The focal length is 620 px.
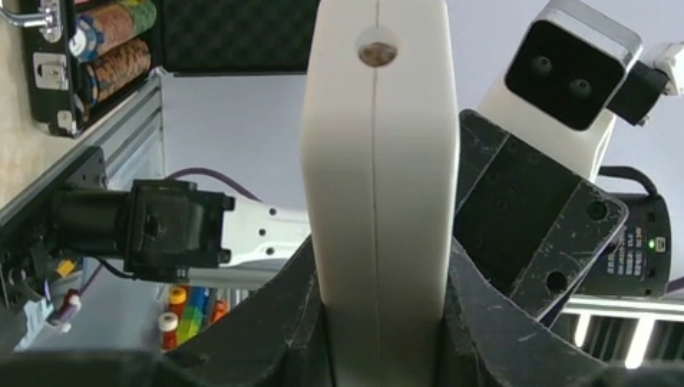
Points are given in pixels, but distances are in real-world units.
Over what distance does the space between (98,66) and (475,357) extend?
544 millimetres

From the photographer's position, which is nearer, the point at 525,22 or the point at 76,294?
the point at 76,294

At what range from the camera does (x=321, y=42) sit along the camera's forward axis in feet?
0.28

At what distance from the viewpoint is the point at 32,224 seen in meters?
0.52

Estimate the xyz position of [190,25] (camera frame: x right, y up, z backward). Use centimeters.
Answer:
(-17.4, 19.5, -71.7)

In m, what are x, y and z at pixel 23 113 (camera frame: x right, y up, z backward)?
(-0.255, 0.065, -0.510)

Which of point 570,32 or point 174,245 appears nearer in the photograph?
point 570,32

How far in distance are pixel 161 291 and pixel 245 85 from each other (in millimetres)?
338

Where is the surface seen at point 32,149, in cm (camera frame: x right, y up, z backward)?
(-25.7, 3.7, -53.0)

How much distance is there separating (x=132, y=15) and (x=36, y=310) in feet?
0.93

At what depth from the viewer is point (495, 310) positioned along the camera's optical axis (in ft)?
0.31

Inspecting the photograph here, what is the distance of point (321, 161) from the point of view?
0.264ft

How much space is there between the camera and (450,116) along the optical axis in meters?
0.08

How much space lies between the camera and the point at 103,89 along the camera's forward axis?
0.56 m

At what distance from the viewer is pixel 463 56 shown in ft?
2.62

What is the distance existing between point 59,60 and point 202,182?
41.9 centimetres

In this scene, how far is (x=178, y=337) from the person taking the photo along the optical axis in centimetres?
93.6

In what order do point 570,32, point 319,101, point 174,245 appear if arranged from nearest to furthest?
point 319,101, point 570,32, point 174,245

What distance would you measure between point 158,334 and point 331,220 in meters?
0.92

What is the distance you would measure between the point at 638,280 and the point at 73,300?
51.6cm

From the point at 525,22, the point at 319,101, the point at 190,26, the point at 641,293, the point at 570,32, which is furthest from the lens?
the point at 525,22

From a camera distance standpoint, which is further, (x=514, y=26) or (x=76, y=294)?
(x=514, y=26)

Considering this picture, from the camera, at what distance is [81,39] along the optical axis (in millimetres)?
517
